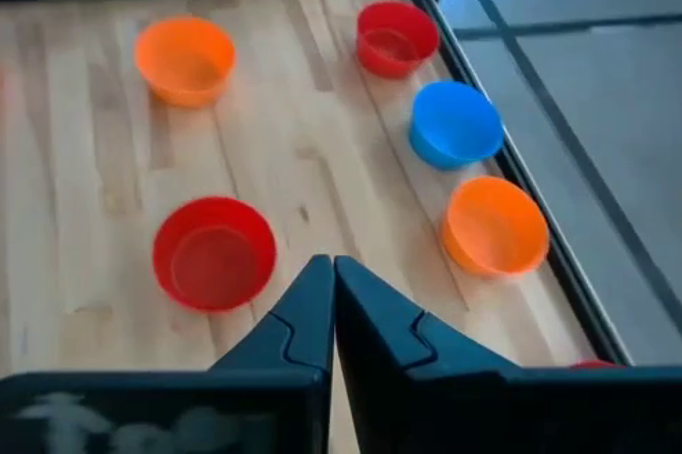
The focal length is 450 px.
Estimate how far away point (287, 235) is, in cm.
50.3
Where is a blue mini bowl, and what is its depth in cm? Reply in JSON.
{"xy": [457, 134], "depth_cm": 59.6}
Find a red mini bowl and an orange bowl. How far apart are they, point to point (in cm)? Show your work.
Red mini bowl: pixel (214, 251), depth ~ 47.8 cm
Orange bowl: pixel (184, 53), depth ~ 57.8 cm
Difference in the image plane ~ 25.2 cm
Depth difference = 57.8 - 47.8 = 10.0 cm
Distance = sqrt(difference in the image plane**2 + depth difference**2) = sqrt(25.2**2 + 10.0**2) = 27.1 cm
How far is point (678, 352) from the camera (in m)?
1.510
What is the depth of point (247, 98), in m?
0.578
